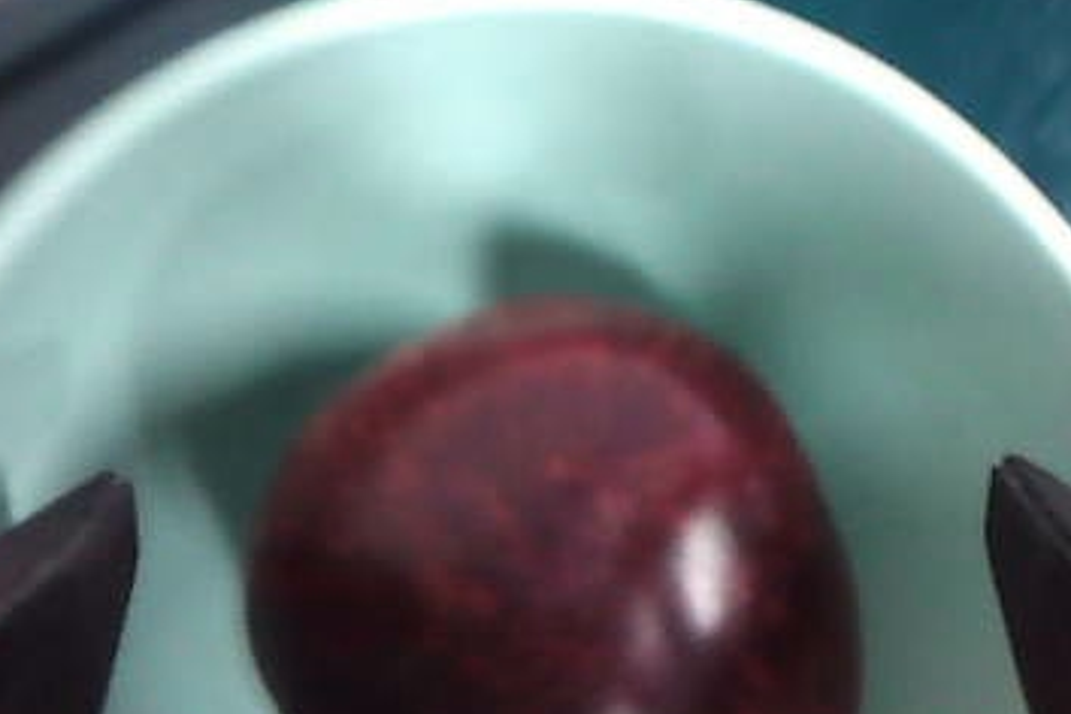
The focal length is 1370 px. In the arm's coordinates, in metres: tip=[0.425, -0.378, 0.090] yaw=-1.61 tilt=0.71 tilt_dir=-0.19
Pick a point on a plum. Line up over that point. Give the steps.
Plum: pixel (564, 600)
Going straight down, the gripper lands at: (578, 504)
Error right in the image ~ -0.003 m
Error up in the image ~ -0.008 m
Image right, in the arm's axes = (cos(yaw), sin(yaw)) = (cos(-1.61), sin(-1.61)) = (-0.039, -0.999)
Image up, in the arm's axes = (-sin(yaw), cos(yaw)) = (0.999, -0.039)
Move = error right * image right + error up * image up = -0.003 * (-0.039, -0.999) + (-0.008) * (0.999, -0.039) = (-0.008, 0.003) m
Target = tip + move = (0.425, -0.378) + (-0.008, 0.003) = (0.417, -0.375) m
Length of the move = sqrt((-0.008)**2 + 0.003**2) = 0.009 m
Lined up already (within 0.02 m)? 0.009 < 0.02, so yes
